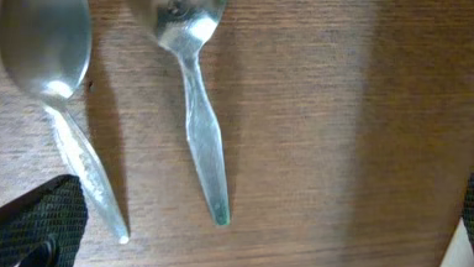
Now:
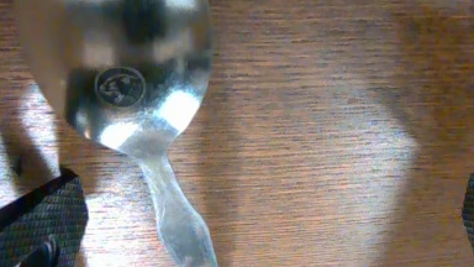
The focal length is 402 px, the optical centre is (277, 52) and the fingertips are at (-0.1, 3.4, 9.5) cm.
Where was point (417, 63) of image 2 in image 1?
[356, 12]
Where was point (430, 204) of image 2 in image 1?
[381, 133]
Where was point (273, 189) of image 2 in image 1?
[265, 114]
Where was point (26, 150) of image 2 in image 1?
[98, 74]
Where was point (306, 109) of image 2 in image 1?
[286, 46]
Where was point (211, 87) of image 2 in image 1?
[224, 26]
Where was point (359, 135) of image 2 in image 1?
[323, 68]
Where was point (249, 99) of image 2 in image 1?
[248, 37]
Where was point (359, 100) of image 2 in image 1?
[321, 40]
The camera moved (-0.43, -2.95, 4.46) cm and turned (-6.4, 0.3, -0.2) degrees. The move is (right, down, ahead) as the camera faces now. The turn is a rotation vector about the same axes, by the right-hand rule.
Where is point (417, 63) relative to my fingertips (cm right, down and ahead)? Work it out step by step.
Match in image 1: (356, 12)
Lens distortion: small
Without the rotation = (356, 12) rotated by (6.4, -0.3, 0.2) degrees = (355, -34)
Shift in y = -34 - 63 = -97 px
Pixels from centre = -34 - 52 = -86 px
Depth = (focal length * move down - pixels from centre * move ahead) / shift = (402 * (-2.95) - (-86) * 4.46) / (-97) = (-1185.9 - (-383.56)) / (-97) = -802.34 / (-97) = 8.3 cm
Right of the camera = (x - centre x) * depth / focal length = (417 - 277) * 8.3 / 402 = 2.9 cm
Down from the camera = (y - centre y) * depth / focal length = (63 - 52) * 8.3 / 402 = 0.2 cm
From the fingertips = (right, down, depth) - fingertips = (2.9, 0.2, 8.3) - (-0.1, 3.4, 9.5) = (3.0, -3.2, -1.2) cm
Between the fingers? no
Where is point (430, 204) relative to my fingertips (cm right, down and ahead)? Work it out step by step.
Match in image 1: (381, 133)
Lens distortion: small
Without the rotation = (381, 133) rotated by (6.4, -0.3, 0.2) degrees = (377, 87)
Shift in y = 87 - 204 = -117 px
Pixels from centre = 87 - 52 = 35 px
Depth = (focal length * move down - pixels from centre * move ahead) / shift = (402 * (-2.95) - 35 * 4.46) / (-117) = (-1185.9 - 156.1) / (-117) = -1342 / (-117) = 11.5 cm
Right of the camera = (x - centre x) * depth / focal length = (430 - 277) * 11.5 / 402 = 4.4 cm
Down from the camera = (y - centre y) * depth / focal length = (204 - 52) * 11.5 / 402 = 4.3 cm
From the fingertips = (right, down, depth) - fingertips = (4.4, 4.3, 11.5) - (-0.1, 3.4, 9.5) = (4.5, 0.9, 2.0) cm
Between the fingers? maybe
